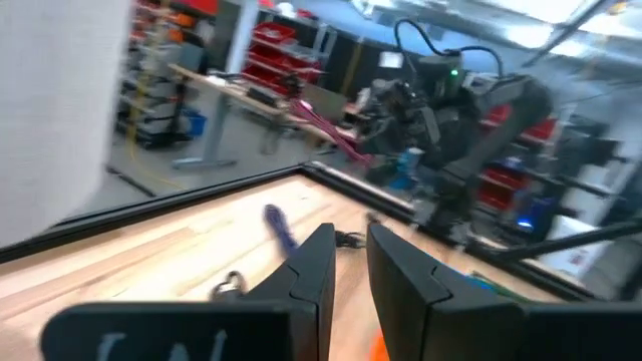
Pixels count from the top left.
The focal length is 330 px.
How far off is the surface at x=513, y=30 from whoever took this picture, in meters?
About 4.26 m.
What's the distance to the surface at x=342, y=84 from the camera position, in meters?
The depth is 5.25 m.
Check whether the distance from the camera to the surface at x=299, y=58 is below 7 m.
yes
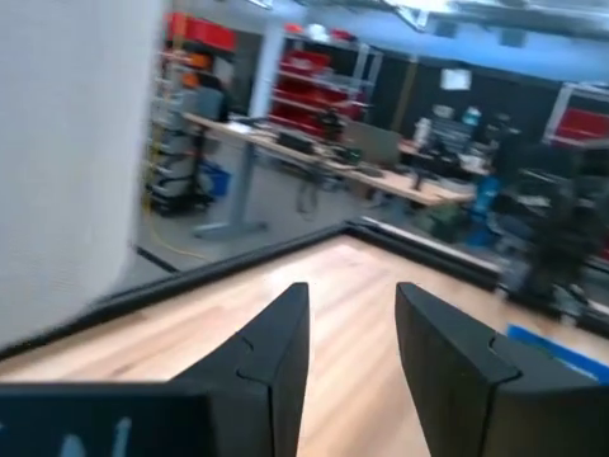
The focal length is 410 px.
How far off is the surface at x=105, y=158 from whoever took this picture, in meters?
About 0.15 m.
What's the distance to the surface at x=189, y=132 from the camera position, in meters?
The depth is 3.01 m.
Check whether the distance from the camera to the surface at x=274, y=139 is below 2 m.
no
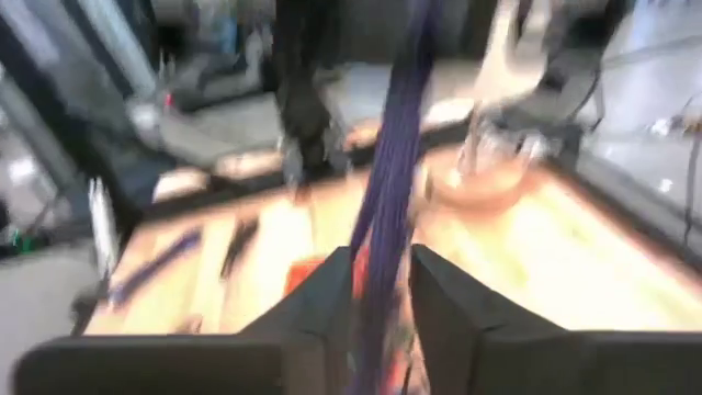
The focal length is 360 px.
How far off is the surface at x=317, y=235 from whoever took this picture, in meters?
About 0.55 m.
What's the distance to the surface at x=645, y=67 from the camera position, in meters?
The depth is 2.74 m.
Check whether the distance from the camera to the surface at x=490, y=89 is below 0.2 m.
no
